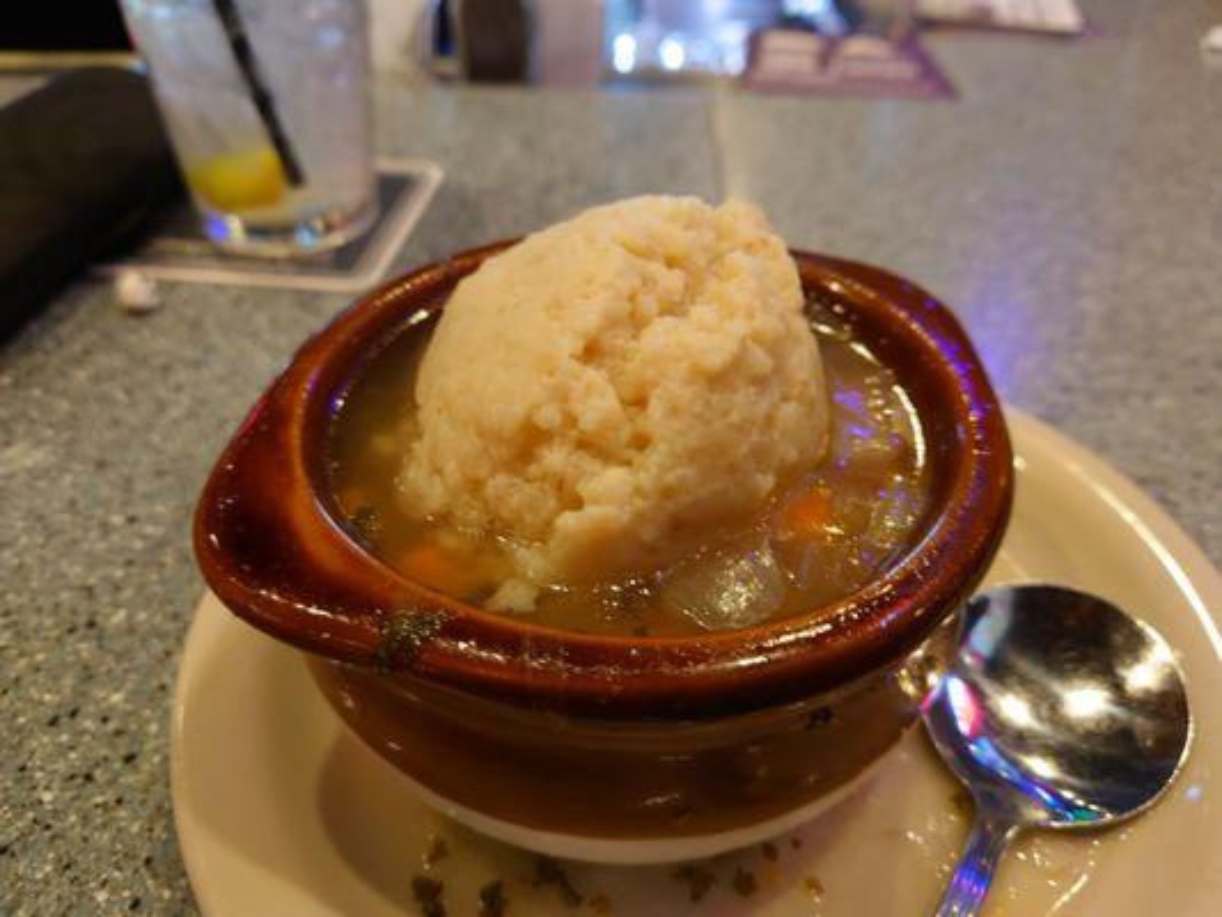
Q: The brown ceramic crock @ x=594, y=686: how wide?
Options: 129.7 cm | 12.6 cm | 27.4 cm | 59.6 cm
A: 12.6 cm
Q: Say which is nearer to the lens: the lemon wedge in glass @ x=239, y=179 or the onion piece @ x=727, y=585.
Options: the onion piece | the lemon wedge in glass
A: the onion piece
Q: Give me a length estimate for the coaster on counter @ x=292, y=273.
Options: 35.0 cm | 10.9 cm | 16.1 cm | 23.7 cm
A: 10.9 cm
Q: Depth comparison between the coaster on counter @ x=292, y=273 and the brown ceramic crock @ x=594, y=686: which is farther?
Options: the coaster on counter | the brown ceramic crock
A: the coaster on counter
